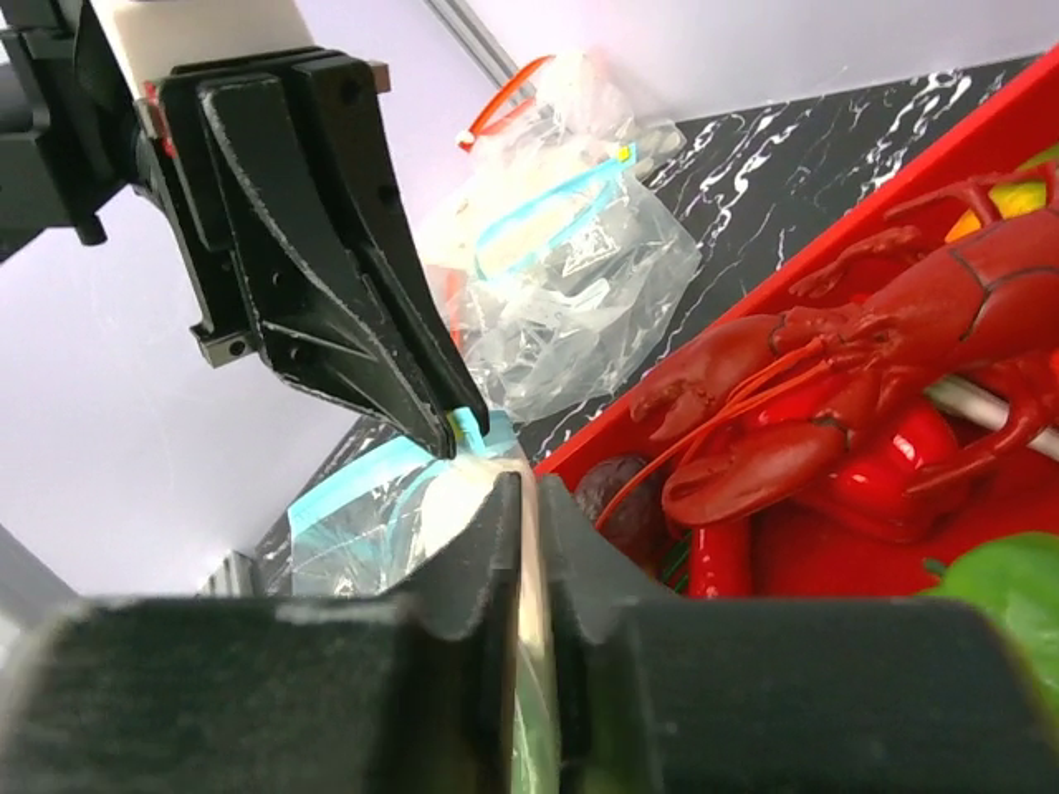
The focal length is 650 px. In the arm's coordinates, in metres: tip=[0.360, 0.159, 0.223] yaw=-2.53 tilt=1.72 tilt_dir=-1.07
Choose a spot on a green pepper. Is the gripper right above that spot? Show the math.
Green pepper: pixel (1005, 578)
Going straight down, the gripper lands at: (858, 768)
Error right in the image ~ 0.079 m
Error up in the image ~ 0.015 m
Image right, in the arm's axes = (cos(yaw), sin(yaw)) = (cos(-2.53), sin(-2.53)) = (-0.819, -0.574)
Image up, in the arm's axes = (-sin(yaw), cos(yaw)) = (0.574, -0.819)
Move = error right * image right + error up * image up = 0.079 * (-0.819, -0.574) + 0.015 * (0.574, -0.819) = (-0.056, -0.058) m
Target = tip + move = (0.360, 0.159) + (-0.056, -0.058) = (0.304, 0.101) m
Distance to move = sqrt((-0.056)**2 + (-0.058)**2) = 0.081 m
Lined up (within 0.02 m)? 0.081 >= 0.02, so no
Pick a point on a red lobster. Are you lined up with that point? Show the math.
Red lobster: pixel (972, 305)
Going straight down, the gripper lands at: (858, 768)
Error right in the image ~ 0.120 m
Error up in the image ~ 0.109 m
Image right, in the arm's axes = (cos(yaw), sin(yaw)) = (cos(-2.53), sin(-2.53)) = (-0.819, -0.574)
Image up, in the arm's axes = (-sin(yaw), cos(yaw)) = (0.574, -0.819)
Move = error right * image right + error up * image up = 0.120 * (-0.819, -0.574) + 0.109 * (0.574, -0.819) = (-0.036, -0.158) m
Target = tip + move = (0.360, 0.159) + (-0.036, -0.158) = (0.324, 0.001) m
Distance to move = sqrt((-0.036)**2 + (-0.158)**2) = 0.162 m
Lined up (within 0.02 m)? 0.162 >= 0.02, so no
